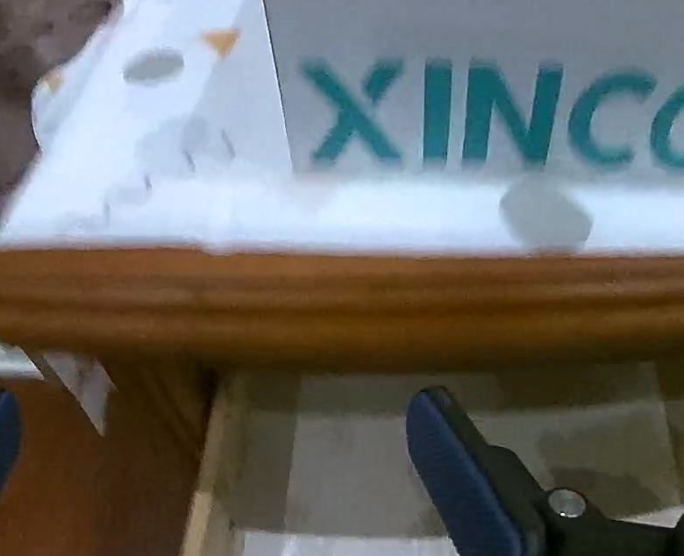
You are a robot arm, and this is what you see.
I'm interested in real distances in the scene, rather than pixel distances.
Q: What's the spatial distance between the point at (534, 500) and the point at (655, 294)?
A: 10.0 centimetres
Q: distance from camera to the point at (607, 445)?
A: 33.6 centimetres
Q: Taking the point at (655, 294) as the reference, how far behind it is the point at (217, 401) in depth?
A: 14.6 centimetres
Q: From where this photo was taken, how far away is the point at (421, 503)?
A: 32.1 centimetres
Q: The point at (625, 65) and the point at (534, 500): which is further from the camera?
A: the point at (625, 65)
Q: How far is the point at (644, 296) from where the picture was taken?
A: 15.1 centimetres
